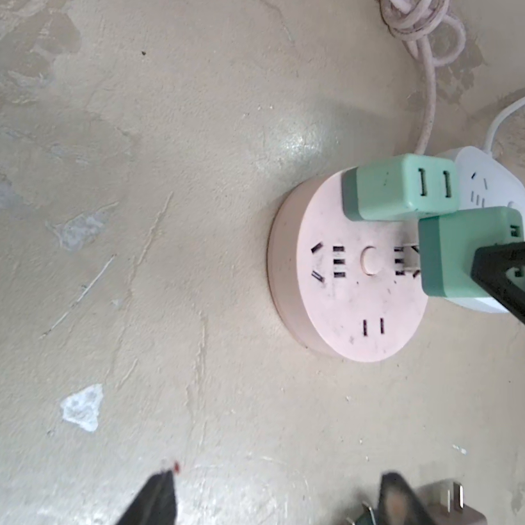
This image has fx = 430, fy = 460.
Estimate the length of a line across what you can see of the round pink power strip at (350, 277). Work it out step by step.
True size ≈ 10.3 cm
Opposite edges: (272, 226), (419, 322)
Size in the image = sqrt((419 - 272)^2 + (322 - 226)^2) = 176 px
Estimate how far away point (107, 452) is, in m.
0.184
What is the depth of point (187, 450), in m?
0.202
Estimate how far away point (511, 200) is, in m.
0.319
